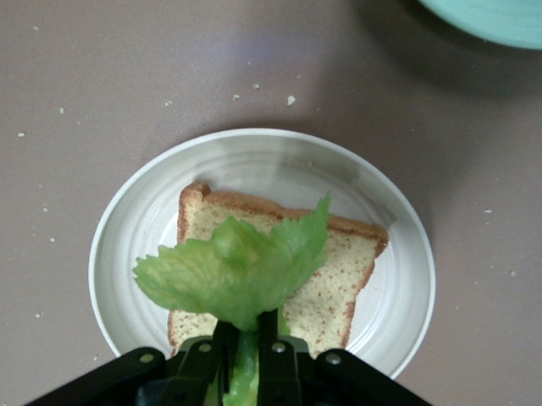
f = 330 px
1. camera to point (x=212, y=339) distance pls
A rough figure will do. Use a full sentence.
Measured from the camera, point (x=212, y=339) is 12 centimeters away.
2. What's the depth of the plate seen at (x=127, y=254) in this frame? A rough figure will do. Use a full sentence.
The range from the camera to the plate seen at (x=127, y=254) is 20 centimeters.
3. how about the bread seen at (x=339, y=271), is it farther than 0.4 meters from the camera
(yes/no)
No.
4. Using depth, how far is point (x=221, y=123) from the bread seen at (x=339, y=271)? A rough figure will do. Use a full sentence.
Going straight from point (x=221, y=123) to the bread seen at (x=339, y=271) covers 11 centimeters.
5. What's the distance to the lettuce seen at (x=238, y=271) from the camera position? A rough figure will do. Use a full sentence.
From where the picture was taken, the lettuce seen at (x=238, y=271) is about 14 centimeters away.
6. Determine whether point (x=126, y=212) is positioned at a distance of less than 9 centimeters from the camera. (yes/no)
No.
